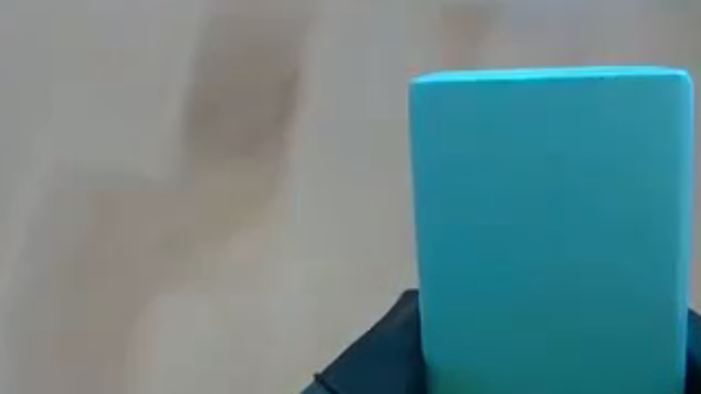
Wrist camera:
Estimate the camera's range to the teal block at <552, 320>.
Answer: The depth is 3.2 in.
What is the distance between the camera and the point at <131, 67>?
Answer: Around 13.6 in.
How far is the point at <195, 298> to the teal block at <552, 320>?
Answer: Somewhere around 10.1 in.
